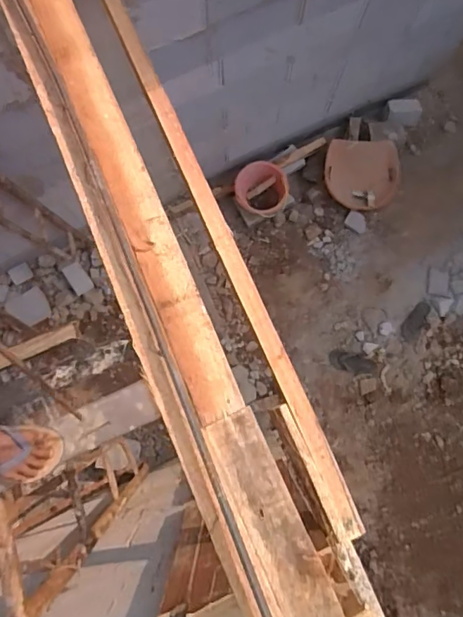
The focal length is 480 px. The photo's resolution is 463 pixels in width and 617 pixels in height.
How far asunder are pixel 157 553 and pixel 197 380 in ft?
3.163

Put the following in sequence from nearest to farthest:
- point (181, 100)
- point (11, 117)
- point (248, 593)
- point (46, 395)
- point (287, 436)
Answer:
1. point (248, 593)
2. point (287, 436)
3. point (46, 395)
4. point (11, 117)
5. point (181, 100)

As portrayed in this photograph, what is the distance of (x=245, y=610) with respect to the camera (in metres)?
0.557

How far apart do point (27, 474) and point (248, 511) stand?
69.0cm

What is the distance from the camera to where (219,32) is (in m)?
1.659

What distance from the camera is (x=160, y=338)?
581mm

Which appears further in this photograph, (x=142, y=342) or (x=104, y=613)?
(x=104, y=613)

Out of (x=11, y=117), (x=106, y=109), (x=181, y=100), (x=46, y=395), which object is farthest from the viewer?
(x=181, y=100)

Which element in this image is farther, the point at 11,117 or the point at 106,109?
the point at 11,117

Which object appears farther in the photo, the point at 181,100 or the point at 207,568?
the point at 181,100

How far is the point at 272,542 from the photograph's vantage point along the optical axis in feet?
1.854

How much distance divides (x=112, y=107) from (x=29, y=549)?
245.2 cm

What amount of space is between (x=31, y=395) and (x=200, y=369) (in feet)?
2.250

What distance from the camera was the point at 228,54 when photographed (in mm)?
1775

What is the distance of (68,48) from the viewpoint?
631 millimetres

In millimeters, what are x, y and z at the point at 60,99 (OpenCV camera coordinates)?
(-234, -287, 614)

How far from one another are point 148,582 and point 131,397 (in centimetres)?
40.6

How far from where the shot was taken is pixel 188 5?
134.6 cm

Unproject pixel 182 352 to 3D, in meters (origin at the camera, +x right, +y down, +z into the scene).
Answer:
(-0.058, 0.045, 0.579)

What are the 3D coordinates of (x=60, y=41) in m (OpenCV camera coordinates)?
(-0.245, -0.382, 0.629)

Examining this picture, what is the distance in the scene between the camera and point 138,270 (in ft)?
1.931

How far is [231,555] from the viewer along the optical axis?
562 millimetres

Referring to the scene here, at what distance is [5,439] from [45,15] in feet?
2.715
